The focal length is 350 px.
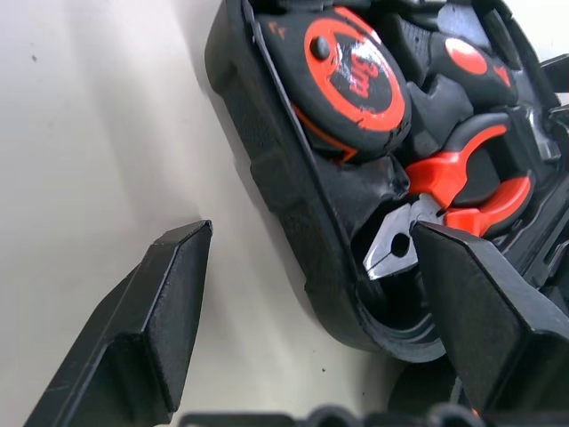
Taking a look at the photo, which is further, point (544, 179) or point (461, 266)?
point (544, 179)

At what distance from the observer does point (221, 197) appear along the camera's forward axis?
113mm

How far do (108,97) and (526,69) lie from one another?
0.235 meters

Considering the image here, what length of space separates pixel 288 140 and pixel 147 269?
5.1cm

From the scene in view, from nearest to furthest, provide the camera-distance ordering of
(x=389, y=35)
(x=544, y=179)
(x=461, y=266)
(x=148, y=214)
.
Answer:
(x=461, y=266)
(x=148, y=214)
(x=389, y=35)
(x=544, y=179)

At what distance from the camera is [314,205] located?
9.9cm

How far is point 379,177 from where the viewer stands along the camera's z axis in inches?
4.66

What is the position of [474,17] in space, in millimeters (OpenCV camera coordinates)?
(111, -115, 200)

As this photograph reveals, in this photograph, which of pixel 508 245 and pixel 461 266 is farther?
pixel 508 245

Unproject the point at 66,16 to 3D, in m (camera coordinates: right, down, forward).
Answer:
(-0.064, -0.059, 0.103)

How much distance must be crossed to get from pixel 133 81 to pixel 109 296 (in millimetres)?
72

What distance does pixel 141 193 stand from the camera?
101mm

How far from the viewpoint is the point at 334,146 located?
10.8 centimetres

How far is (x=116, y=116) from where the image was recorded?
0.338 ft

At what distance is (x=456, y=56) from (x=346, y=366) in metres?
0.144

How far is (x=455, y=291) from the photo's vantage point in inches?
3.11

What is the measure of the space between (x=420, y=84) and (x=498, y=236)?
7.4cm

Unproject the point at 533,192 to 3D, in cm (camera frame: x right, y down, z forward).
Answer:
(12.3, -1.1, 16.9)

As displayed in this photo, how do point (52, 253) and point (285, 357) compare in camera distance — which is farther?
point (285, 357)

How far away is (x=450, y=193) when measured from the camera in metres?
0.134

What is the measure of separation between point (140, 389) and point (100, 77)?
88mm

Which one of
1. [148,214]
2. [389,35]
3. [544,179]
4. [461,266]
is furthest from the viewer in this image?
[544,179]

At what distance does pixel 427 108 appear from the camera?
139 mm
